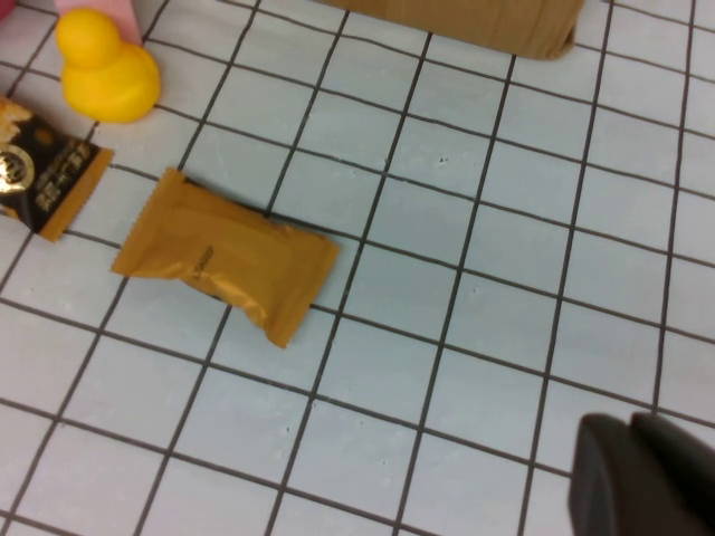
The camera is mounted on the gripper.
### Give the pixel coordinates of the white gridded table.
x=480, y=280

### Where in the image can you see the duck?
x=106, y=67

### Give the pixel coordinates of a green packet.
I can't tell, because I don't see any green packet.

